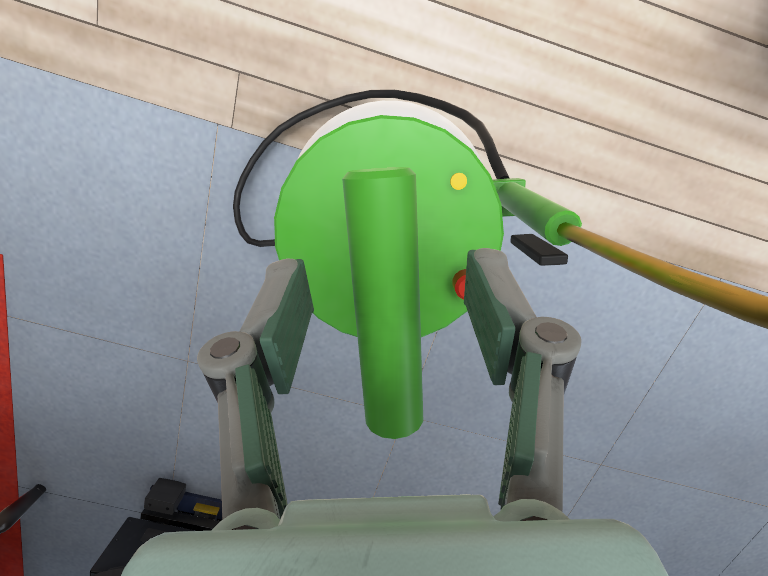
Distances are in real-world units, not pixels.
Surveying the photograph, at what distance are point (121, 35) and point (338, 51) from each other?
355 millimetres

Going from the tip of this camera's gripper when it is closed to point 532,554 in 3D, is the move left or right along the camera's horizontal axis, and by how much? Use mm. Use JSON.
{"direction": "right", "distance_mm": 18}

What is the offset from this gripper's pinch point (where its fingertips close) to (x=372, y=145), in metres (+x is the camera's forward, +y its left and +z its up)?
(0.087, 0.008, 0.089)

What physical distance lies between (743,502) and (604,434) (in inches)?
17.52

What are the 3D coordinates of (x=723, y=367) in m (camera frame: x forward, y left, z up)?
(0.813, -0.737, -0.173)

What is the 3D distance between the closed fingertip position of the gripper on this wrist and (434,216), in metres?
0.116

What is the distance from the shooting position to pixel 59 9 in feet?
1.973

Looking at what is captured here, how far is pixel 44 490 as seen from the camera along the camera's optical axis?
3.136 feet

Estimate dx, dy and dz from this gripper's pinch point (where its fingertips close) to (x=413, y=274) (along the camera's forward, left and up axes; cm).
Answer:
(-1.1, -0.9, 0.8)

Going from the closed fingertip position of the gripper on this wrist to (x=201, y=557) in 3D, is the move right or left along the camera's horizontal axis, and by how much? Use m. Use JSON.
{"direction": "left", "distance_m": 0.025}

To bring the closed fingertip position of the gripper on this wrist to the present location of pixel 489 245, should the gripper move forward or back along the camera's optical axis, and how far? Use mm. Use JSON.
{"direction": "forward", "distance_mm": 107}

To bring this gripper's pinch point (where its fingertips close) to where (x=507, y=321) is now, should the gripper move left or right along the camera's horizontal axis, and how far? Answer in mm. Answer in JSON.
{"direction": "right", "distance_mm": 33}

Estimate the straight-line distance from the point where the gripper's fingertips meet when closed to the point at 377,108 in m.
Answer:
0.220

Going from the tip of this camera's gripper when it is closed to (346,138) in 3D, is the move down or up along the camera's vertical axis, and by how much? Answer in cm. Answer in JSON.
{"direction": "up", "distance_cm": 9.2}

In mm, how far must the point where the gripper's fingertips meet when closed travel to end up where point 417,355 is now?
24

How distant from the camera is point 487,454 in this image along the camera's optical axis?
2.966ft

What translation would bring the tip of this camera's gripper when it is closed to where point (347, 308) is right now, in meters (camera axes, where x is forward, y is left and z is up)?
(0.124, 0.026, -0.011)

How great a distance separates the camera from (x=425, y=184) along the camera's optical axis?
0.756 ft

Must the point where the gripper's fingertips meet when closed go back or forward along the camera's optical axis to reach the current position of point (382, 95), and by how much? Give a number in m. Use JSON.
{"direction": "forward", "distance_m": 0.439}

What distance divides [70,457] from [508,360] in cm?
121.5
